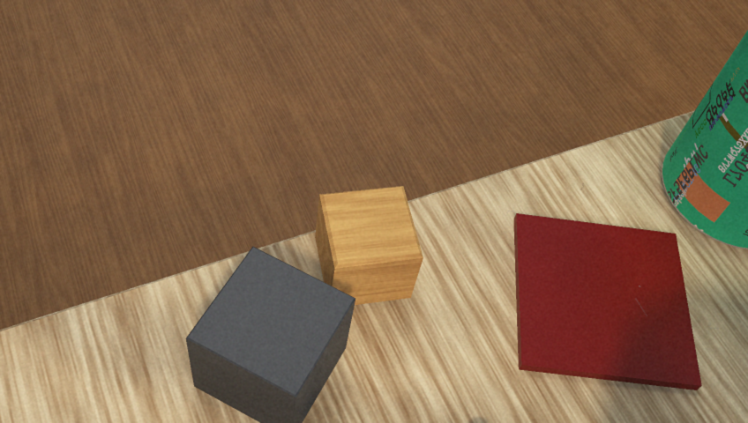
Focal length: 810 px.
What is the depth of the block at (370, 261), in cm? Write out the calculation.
Physical span ≈ 4.4 cm
Edges: (361, 190), (376, 301)
Apparent span = √((376 - 361)² + (301 - 190)²) = 112 px
Distance = focal length · physical span / apparent span = 810 · 4.4 / 112 = 31.8 cm
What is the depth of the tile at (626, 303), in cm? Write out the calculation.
Physical span ≈ 7.2 cm
Edges: (516, 291), (688, 311)
Apparent span = √((688 - 516)² + (311 - 291)²) = 173 px
Distance = focal length · physical span / apparent span = 810 · 7.2 / 173 = 33.7 cm
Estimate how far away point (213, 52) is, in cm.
158.2
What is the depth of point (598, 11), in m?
1.785
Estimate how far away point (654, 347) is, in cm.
32.0
